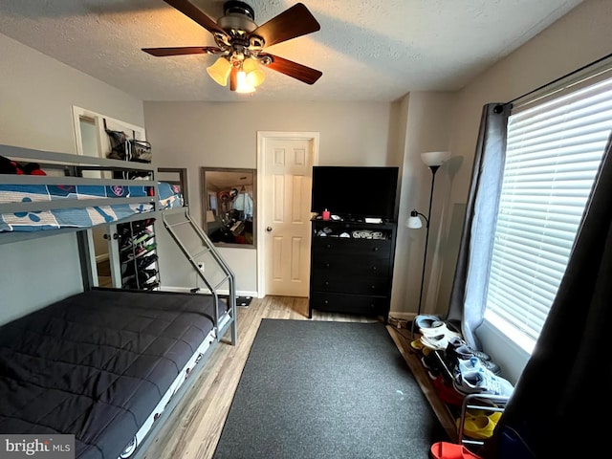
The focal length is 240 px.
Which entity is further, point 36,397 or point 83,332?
point 83,332

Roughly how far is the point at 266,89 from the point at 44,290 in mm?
2491

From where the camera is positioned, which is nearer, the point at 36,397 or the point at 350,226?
the point at 36,397

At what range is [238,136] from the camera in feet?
9.34

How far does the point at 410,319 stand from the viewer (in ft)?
9.00

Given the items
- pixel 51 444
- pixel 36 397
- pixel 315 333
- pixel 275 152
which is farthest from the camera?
pixel 275 152

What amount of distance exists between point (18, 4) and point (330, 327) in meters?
3.18

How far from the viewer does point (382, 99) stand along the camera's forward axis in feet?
8.61

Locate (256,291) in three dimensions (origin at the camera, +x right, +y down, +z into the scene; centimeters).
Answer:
(-64, 81, 316)

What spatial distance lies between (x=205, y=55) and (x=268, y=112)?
102cm

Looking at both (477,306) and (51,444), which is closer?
(51,444)

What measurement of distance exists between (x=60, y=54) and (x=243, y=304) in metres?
2.76

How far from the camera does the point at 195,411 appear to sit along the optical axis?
5.12 ft

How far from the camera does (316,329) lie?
2.52m

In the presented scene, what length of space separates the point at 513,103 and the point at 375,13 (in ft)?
3.66

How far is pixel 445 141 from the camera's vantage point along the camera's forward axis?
8.08 ft

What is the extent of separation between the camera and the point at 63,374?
115 cm

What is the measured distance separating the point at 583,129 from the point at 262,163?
101 inches

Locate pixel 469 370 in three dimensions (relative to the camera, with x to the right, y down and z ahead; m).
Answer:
(1.01, 0.87, 1.49)

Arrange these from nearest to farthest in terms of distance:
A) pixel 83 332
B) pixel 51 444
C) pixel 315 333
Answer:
pixel 51 444 < pixel 83 332 < pixel 315 333

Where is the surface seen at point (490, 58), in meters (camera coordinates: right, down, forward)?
(1.33, -1.24, 1.75)

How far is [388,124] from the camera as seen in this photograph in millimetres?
2715

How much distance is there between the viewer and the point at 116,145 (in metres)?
2.52
